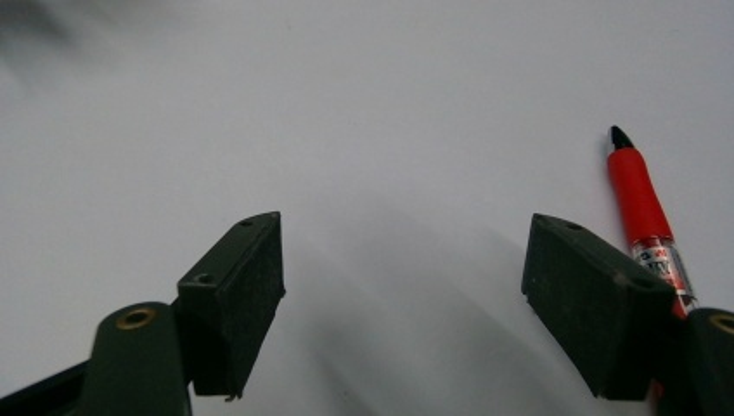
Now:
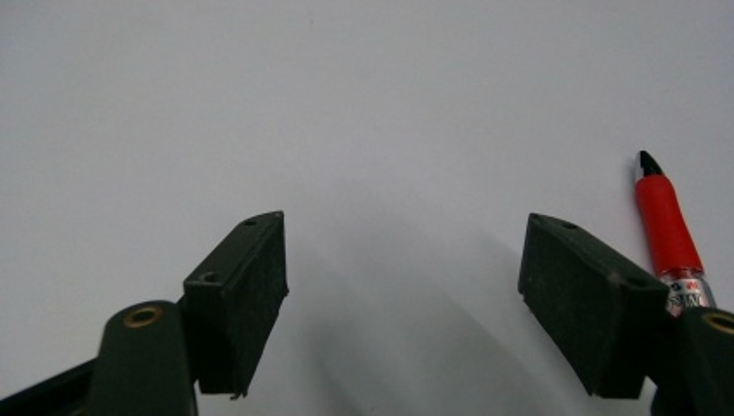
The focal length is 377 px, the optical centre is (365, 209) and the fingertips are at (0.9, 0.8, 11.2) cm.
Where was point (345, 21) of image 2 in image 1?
[323, 24]
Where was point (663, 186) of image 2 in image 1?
[634, 158]
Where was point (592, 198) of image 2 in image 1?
[566, 176]
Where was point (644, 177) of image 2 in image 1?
[616, 151]
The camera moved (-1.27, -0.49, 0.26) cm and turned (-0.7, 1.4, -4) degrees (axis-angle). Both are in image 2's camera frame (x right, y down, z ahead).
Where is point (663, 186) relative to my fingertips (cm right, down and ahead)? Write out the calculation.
Same point in image 1: (634, 158)
Lens distortion: small
Corrected for the turn = (634, 158) rotated by (0.7, -1.4, 4) degrees = (624, 173)
Shift in x = 624 - 663 = -39 px
Pixels from centre = 624 - 365 = 259 px
Depth = (focal length * move right - pixels from centre * move ahead) / shift = (377 * (-1.27) - 259 * 0.26) / (-39) = (-478.79 - 67.34) / (-39) = -546.13 / (-39) = 14.0 cm
Right of the camera = (x - centre x) * depth / focal length = (663 - 365) * 14.0 / 377 = 11.1 cm
Down from the camera = (y - centre y) * depth / focal length = (186 - 209) * 14.0 / 377 = -0.9 cm
Offset = (right, down, depth) - fingertips = (11.1, -0.9, 14.0) - (0.9, 0.8, 11.2) = (10.2, -1.7, 2.8) cm
Would the fingertips close on that exact spot? no
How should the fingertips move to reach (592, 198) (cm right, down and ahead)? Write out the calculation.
Same point in image 1: (566, 176)
Lens distortion: small
Corrected for the turn = (566, 176) rotated by (0.7, -1.4, 4) degrees = (556, 185)
Shift in x = 556 - 592 = -36 px
Pixels from centre = 556 - 365 = 191 px
Depth = (focal length * move right - pixels from centre * move ahead) / shift = (377 * (-1.27) - 191 * 0.26) / (-36) = (-478.79 - 49.66) / (-36) = -528.45 / (-36) = 14.7 cm
Right of the camera ~ 9.0 cm
Down from the camera ~ -0.4 cm
Offset = (right, down, depth) - fingertips = (9.0, -0.4, 14.7) - (0.9, 0.8, 11.2) = (8.1, -1.2, 3.5) cm
Would the fingertips close on that exact spot? no
